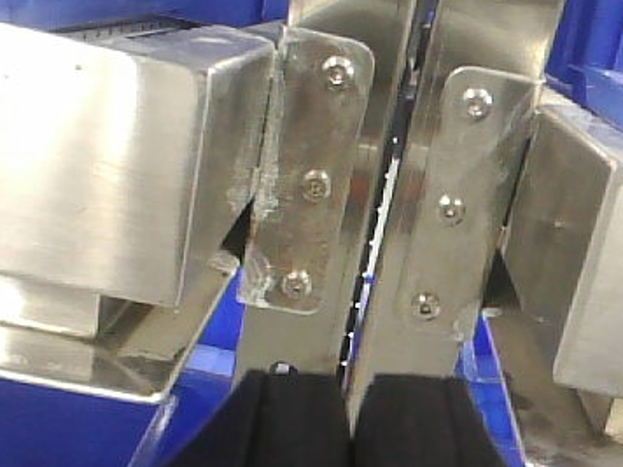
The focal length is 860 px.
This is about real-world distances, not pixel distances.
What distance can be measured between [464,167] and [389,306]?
7.6 centimetres

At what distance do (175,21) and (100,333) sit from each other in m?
0.38

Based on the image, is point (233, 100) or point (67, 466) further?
point (67, 466)

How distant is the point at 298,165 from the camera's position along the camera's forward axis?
0.38 m

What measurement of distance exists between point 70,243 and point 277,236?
160 mm

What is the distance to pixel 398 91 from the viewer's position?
1.192 ft

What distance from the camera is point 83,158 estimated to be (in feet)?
0.77

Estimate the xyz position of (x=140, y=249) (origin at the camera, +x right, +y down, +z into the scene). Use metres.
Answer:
(-0.048, 0.005, 0.245)

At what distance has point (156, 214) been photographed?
9.60 inches

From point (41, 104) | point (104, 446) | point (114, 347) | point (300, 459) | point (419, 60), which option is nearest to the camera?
point (300, 459)

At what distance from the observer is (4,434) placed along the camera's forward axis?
0.88 m

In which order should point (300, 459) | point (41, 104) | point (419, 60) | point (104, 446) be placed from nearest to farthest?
point (300, 459)
point (41, 104)
point (419, 60)
point (104, 446)

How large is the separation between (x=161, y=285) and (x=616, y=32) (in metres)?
0.59

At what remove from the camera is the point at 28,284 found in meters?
0.27

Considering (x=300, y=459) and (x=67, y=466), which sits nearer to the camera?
(x=300, y=459)

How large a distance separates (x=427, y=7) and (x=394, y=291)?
5.04 inches

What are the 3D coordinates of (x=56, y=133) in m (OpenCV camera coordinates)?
(-0.067, -0.026, 0.232)

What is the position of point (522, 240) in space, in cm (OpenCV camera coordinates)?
(8.4, 0.3, 34.2)

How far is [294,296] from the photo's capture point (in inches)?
15.82

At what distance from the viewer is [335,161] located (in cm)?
37.3

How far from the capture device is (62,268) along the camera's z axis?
245 mm

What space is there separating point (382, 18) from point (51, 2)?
0.654 feet

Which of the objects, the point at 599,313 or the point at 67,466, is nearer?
the point at 599,313
